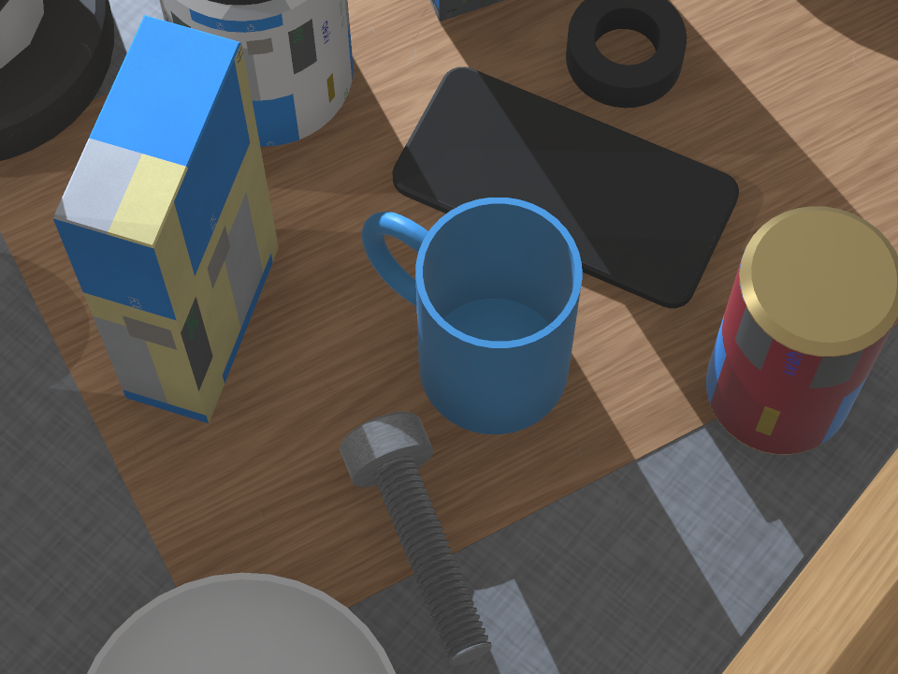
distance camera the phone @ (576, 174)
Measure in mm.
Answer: 937 mm
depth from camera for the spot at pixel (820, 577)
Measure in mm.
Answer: 1753 mm
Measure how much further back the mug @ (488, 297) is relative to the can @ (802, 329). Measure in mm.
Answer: 134 mm
